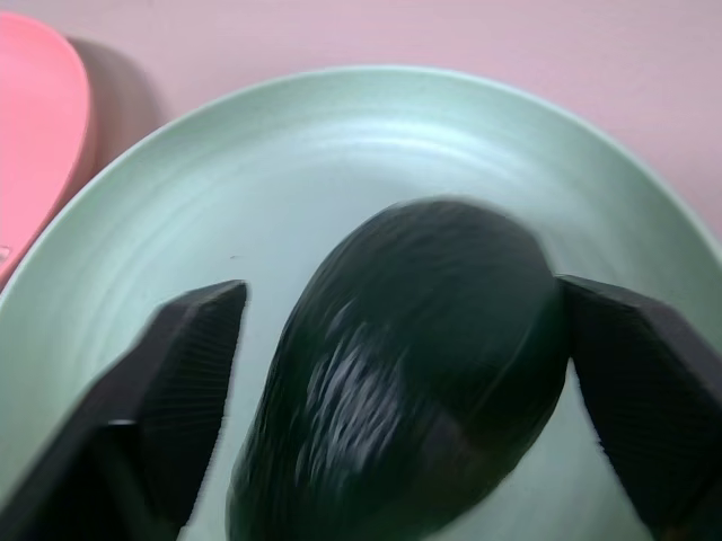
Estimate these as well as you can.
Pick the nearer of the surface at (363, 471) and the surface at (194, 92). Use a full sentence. When the surface at (363, 471) and the surface at (194, 92) are compared by distance to the camera, the closer is the surface at (363, 471).
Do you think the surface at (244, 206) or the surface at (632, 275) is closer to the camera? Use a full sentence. Depth-wise, of the surface at (244, 206) and the surface at (632, 275), the nearer is the surface at (632, 275).
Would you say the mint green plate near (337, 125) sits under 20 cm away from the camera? Yes
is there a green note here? No
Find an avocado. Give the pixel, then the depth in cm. (413, 372), 7.3 cm
